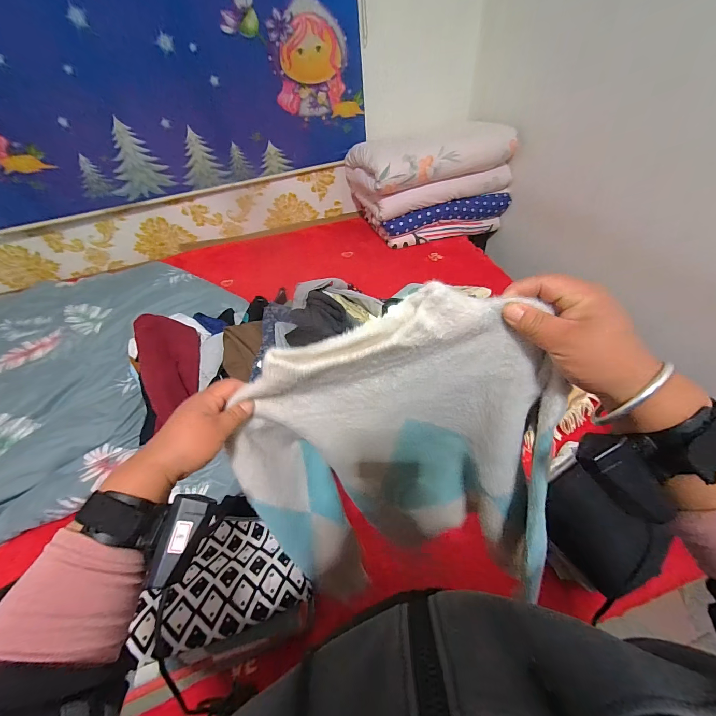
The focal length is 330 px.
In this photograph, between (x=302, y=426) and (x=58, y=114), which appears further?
(x=58, y=114)

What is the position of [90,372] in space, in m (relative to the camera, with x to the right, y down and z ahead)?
(-0.906, 0.050, 1.112)

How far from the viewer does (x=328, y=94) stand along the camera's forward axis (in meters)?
1.546

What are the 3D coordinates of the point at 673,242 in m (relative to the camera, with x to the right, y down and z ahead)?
(0.997, -0.366, 1.039)

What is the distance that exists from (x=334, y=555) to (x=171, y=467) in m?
0.380

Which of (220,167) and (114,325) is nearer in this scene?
(114,325)

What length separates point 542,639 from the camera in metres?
0.200

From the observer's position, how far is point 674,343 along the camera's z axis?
3.750 feet

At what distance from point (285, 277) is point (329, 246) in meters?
0.282

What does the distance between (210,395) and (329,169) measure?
1.806 meters

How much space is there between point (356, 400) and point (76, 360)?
1.268 m

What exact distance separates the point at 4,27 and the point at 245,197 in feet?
3.017

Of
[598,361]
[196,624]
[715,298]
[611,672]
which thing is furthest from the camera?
[715,298]

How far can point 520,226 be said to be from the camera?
65.85 inches

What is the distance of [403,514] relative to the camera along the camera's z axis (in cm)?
52.3

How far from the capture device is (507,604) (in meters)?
0.229

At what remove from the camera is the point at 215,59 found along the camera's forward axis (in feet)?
4.493

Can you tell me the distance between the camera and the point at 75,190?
1486 mm

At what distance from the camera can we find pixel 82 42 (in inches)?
48.25

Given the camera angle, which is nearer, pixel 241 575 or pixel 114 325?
pixel 241 575

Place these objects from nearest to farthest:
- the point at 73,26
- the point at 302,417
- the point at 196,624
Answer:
the point at 302,417, the point at 196,624, the point at 73,26

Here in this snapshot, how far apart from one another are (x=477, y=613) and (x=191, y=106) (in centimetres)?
192.0

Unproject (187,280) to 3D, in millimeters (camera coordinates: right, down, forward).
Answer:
(-741, -337, 1430)
